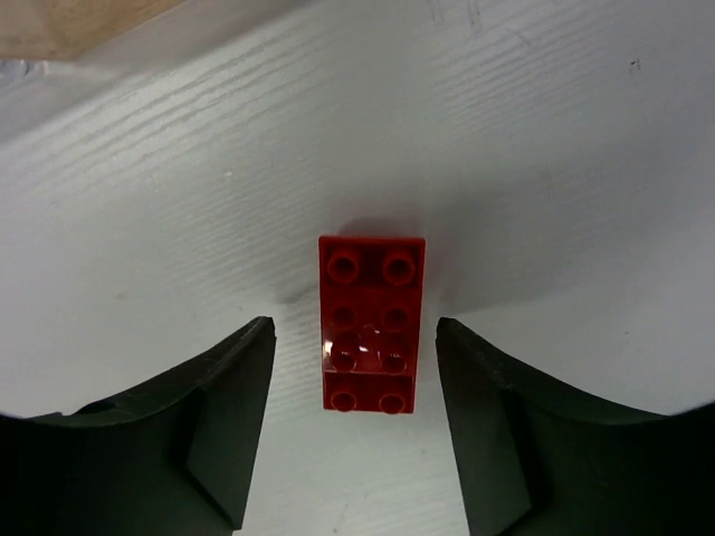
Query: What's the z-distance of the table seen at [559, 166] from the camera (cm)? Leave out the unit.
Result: 13.6
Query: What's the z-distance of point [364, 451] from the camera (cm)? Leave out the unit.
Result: 18.3
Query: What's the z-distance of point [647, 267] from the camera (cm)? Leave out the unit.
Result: 14.6
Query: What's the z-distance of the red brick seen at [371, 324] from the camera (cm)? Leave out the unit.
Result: 13.9
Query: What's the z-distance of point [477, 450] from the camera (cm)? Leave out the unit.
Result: 9.7
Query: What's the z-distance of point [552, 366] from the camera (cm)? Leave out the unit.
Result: 16.2
